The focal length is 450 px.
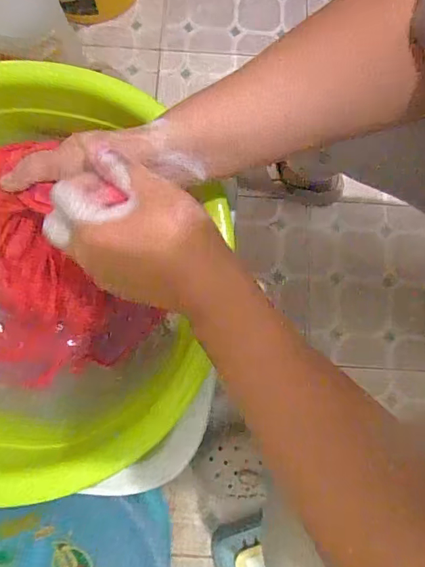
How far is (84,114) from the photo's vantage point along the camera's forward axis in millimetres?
399

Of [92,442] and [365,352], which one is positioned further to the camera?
[365,352]

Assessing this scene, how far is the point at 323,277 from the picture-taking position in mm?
847

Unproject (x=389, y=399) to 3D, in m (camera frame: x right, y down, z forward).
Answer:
(0.311, 0.195, 0.808)

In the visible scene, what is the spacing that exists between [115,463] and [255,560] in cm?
52.3

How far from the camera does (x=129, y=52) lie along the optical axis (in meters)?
0.84

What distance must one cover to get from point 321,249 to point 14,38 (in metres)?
0.65

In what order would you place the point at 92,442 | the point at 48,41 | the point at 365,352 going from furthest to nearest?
the point at 365,352 > the point at 48,41 > the point at 92,442

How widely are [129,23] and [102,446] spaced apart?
81.0 cm

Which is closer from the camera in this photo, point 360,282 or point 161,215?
point 161,215

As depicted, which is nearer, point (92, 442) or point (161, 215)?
point (161, 215)

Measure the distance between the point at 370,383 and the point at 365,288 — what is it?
0.549ft

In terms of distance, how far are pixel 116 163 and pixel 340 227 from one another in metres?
0.66

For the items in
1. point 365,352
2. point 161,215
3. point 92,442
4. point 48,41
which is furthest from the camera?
point 365,352

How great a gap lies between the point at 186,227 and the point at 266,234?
1.939ft

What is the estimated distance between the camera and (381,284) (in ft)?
2.76

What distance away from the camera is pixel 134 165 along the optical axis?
0.26 metres

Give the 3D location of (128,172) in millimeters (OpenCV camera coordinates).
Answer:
(-48, -66, 258)

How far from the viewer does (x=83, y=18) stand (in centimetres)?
81.9

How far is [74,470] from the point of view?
0.35 m

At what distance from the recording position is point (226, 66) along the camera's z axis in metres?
0.85

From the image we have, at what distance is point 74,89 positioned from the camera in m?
0.37

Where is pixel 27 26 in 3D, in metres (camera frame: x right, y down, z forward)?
(-0.304, -0.426, 0.703)
